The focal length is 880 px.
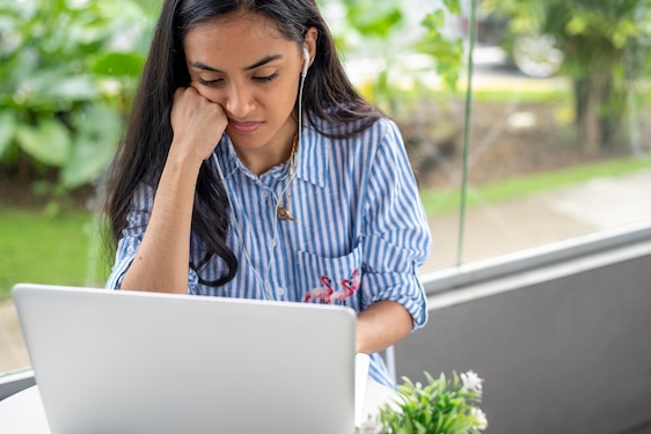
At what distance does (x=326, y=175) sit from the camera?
160cm

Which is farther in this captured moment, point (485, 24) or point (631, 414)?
point (485, 24)

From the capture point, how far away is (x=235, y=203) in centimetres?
159

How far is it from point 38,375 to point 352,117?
747mm

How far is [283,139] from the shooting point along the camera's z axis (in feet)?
5.31

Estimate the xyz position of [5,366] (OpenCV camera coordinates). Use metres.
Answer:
(-0.70, 0.33, 1.93)

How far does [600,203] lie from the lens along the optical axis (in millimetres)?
3546

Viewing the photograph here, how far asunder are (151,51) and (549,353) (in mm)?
1424

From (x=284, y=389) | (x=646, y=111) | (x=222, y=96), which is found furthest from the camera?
(x=646, y=111)

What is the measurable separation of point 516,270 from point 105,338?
149 centimetres

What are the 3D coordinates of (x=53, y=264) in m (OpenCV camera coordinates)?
(-0.91, 0.16, 2.94)

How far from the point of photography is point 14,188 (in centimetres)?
290

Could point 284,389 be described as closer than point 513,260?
Yes

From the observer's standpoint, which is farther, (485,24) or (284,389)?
(485,24)

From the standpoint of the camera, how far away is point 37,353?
111cm

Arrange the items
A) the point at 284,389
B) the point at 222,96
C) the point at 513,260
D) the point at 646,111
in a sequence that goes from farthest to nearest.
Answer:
1. the point at 646,111
2. the point at 513,260
3. the point at 222,96
4. the point at 284,389

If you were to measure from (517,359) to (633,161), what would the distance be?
169cm

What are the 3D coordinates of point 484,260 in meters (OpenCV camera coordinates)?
(0.42, 0.12, 2.33)

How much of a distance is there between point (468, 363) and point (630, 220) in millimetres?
843

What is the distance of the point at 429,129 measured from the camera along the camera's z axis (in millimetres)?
3837

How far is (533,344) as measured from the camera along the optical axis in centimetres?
234

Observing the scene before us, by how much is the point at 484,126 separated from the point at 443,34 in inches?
51.0

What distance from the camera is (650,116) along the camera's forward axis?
364 cm
